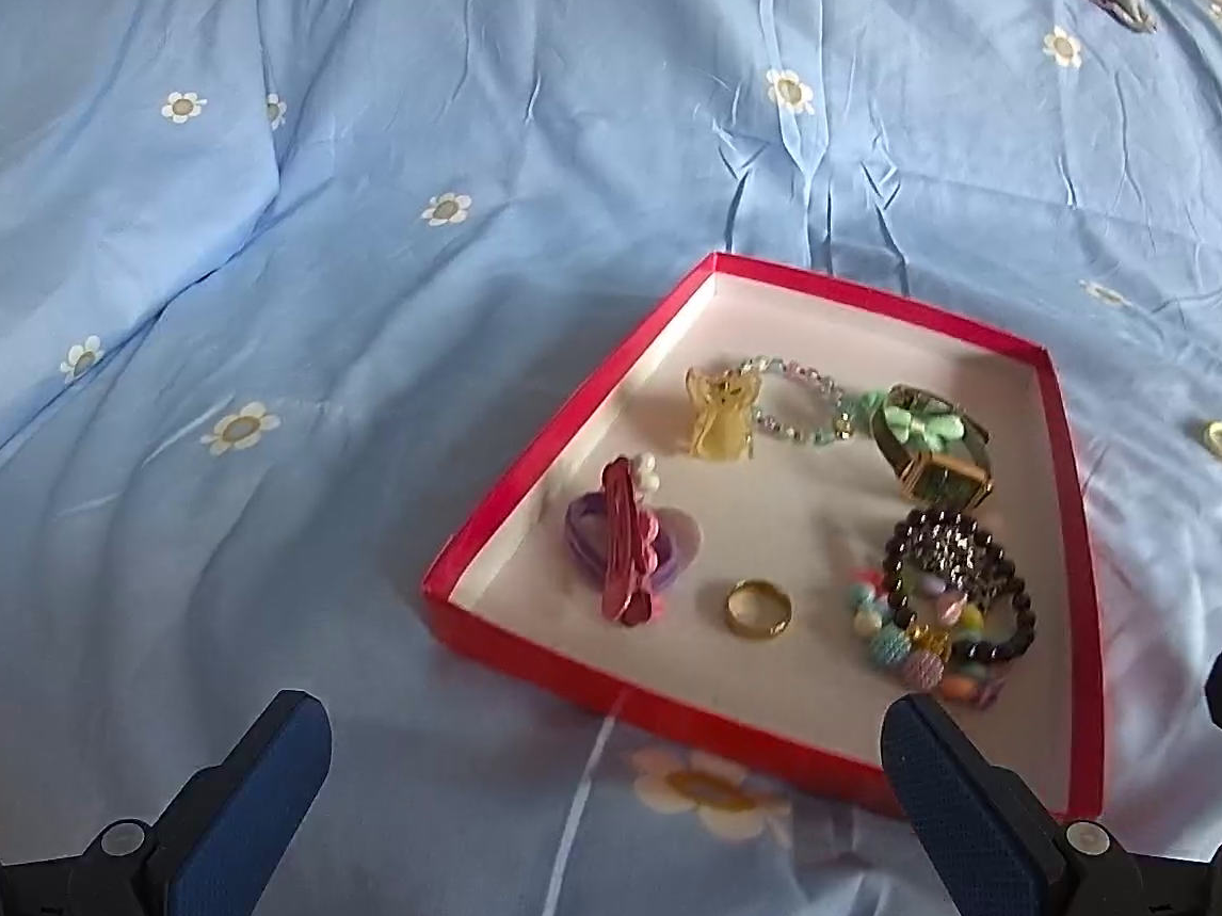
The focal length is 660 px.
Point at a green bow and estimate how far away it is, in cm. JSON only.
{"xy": [946, 427], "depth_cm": 27.0}
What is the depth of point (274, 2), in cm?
52.4
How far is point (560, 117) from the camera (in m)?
0.53
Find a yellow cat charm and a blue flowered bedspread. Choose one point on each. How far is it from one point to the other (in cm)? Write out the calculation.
Yellow cat charm: at (720, 413), depth ≈ 26.7 cm
Blue flowered bedspread: at (424, 75), depth ≈ 54.0 cm
Difference across the image ≈ 45.9 cm
Depth difference = 54.0 − 26.7 = 27.3 cm
Total distance = √(difference across the image² + depth difference²) = √(45.9² + 27.3²) = 53.4 cm
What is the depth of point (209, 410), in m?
0.35
